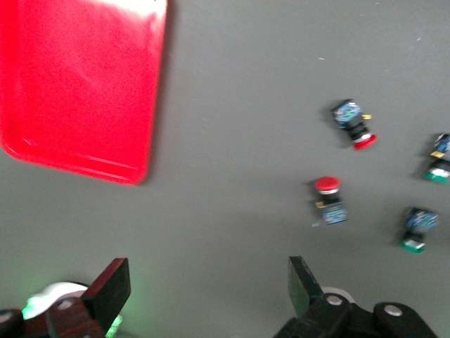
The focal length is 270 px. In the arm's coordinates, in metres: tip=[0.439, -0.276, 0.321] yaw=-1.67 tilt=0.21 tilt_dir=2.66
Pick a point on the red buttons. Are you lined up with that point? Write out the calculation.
Red buttons: pixel (328, 200)
Where the gripper would land: (235, 155)
Error right in the image ≈ 0.160 m
Error up in the image ≈ -0.073 m
Image right, in the arm's axes = (cos(yaw), sin(yaw)) = (cos(-1.67), sin(-1.67)) = (-0.099, -0.995)
Image up, in the arm's axes = (-sin(yaw), cos(yaw)) = (0.995, -0.099)
Move = error right × image right + error up × image up = 0.160 × (-0.099, -0.995) + (-0.073) × (0.995, -0.099) = (-0.088, -0.152) m
Goal = tip + move = (0.439, -0.276) + (-0.088, -0.152) = (0.351, -0.428) m
Distance to move = √((-0.088)² + (-0.152)²) = 0.176 m
Lined up (within 0.02 m)? 0.176 ≥ 0.02, so no
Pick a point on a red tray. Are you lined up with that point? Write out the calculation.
Red tray: pixel (78, 84)
Where the gripper would land: (235, 155)
Error right in the image ≈ -0.268 m
Error up in the image ≈ 0.126 m
Image right, in the arm's axes = (cos(yaw), sin(yaw)) = (cos(-1.67), sin(-1.67)) = (-0.099, -0.995)
Image up, in the arm's axes = (-sin(yaw), cos(yaw)) = (0.995, -0.099)
Move = error right × image right + error up × image up = -0.268 × (-0.099, -0.995) + 0.126 × (0.995, -0.099) = (0.152, 0.254) m
Goal = tip + move = (0.439, -0.276) + (0.152, 0.254) = (0.591, -0.022) m
Distance to move = √(0.152² + 0.254²) = 0.296 m
Lined up (within 0.02 m)? 0.296 ≥ 0.02, so no
